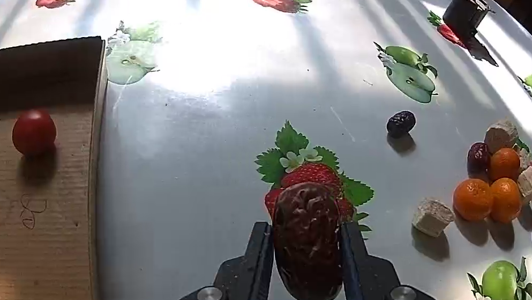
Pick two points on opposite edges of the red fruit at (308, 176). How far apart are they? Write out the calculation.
Physical size ≈ 3.5 cm
Edge pixels: (288, 173), (340, 182)
Size in the image = √((340 − 288)² + (182 − 173)²) = 53 px
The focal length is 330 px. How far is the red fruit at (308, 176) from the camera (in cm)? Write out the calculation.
Distance from the camera = focal length × physical size ÷ size in the image = 330 × 3.5 ÷ 53 = 21.8 cm
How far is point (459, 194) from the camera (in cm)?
22.2
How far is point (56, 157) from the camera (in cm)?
16.6
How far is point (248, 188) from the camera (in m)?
0.197
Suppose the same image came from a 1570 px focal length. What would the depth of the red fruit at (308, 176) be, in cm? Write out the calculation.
Distance from the camera = focal length × physical size ÷ size in the image = 1570 × 3.5 ÷ 53 = 103.7 cm
